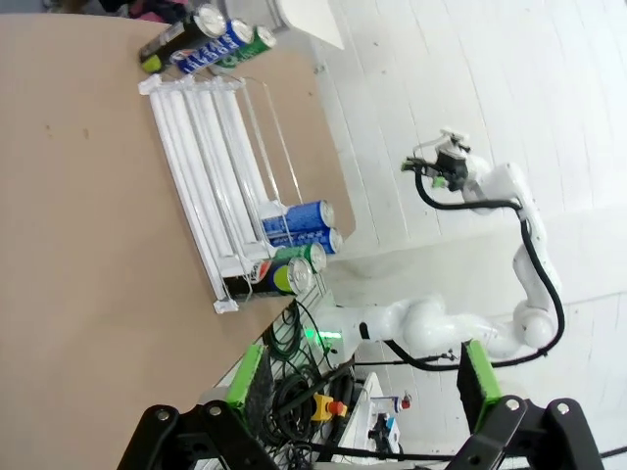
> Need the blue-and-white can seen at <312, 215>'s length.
about 134 millimetres
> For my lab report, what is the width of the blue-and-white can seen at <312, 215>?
about 46 millimetres
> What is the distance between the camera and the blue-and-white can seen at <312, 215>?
about 613 millimetres
